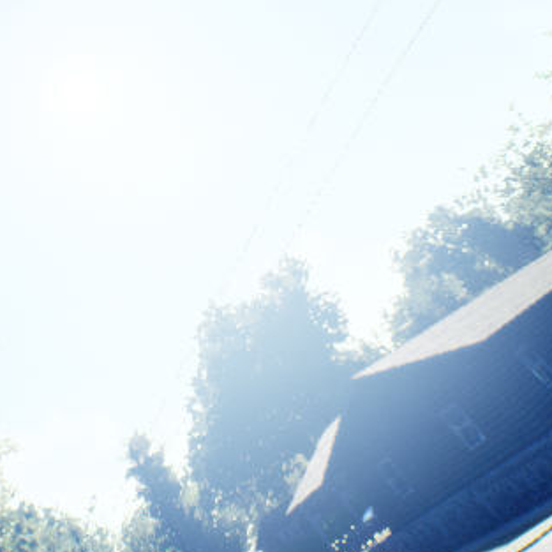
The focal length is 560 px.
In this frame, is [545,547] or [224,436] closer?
[545,547]

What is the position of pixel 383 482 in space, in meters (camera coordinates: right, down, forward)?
(4.40, 8.92, 28.72)

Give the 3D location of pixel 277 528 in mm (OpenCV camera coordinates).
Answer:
(-876, 27863, 71253)

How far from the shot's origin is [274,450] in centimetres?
7696

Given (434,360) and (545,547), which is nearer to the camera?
(545,547)

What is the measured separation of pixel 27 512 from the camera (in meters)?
60.0

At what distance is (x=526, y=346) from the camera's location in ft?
82.7

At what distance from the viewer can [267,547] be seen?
74049 mm

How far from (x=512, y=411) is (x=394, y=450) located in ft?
20.6

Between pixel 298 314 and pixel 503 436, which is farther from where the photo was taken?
pixel 298 314

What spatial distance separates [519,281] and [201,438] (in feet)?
176

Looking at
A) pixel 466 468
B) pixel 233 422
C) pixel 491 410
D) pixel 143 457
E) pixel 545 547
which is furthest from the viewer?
pixel 143 457

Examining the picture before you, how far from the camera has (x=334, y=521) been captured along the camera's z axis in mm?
53869

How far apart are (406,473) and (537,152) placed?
53.5 meters

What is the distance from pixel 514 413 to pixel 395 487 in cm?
767

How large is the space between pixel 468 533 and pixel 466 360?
5.74 meters

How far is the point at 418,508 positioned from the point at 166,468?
181ft

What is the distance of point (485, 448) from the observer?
2436 cm

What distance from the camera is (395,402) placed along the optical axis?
26675mm

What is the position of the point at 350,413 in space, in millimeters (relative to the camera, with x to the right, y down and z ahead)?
(3050, 6064, 28815)

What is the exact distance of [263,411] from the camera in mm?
79955

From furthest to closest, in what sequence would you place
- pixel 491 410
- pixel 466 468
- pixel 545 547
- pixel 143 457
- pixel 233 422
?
pixel 143 457
pixel 233 422
pixel 466 468
pixel 491 410
pixel 545 547

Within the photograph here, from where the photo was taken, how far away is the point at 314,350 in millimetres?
76493
